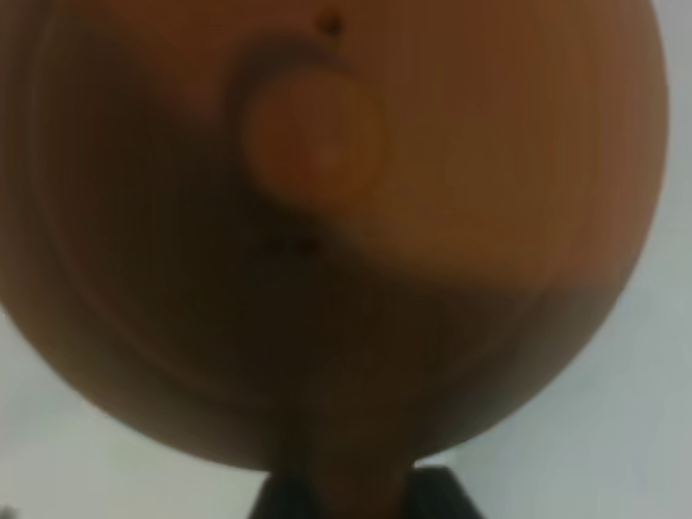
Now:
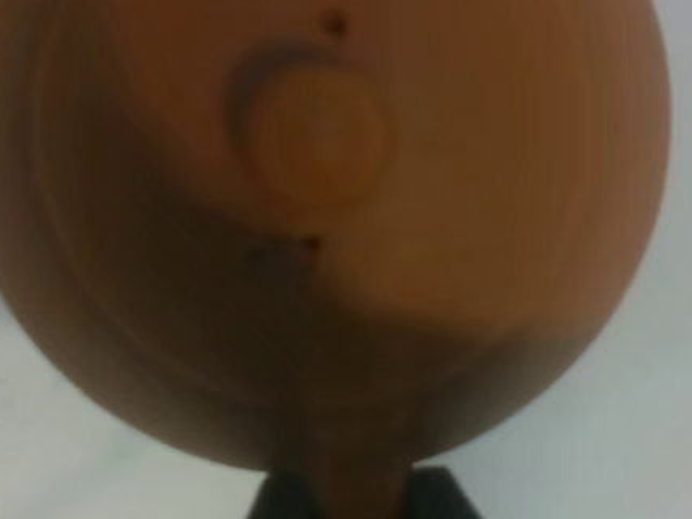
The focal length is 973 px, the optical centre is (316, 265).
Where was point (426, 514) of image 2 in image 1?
on the gripper
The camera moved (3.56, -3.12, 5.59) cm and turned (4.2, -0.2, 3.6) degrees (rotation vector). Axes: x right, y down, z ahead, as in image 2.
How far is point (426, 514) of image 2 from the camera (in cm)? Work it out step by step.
Same point in image 1: it moves with the camera, so can't triangulate
Depth ~ 10.2 cm
